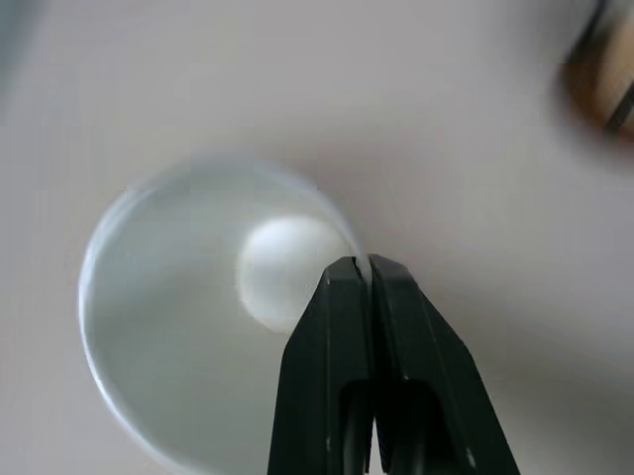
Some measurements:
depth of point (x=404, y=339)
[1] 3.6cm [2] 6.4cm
[2] 6.4cm
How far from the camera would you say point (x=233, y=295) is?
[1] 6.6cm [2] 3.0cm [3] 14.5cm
[3] 14.5cm
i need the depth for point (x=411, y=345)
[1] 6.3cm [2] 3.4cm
[1] 6.3cm
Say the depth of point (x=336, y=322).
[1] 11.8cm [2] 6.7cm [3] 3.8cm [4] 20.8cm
[2] 6.7cm
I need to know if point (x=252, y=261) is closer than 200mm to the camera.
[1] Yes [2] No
[1] Yes
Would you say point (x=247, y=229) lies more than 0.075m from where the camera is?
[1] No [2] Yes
[2] Yes
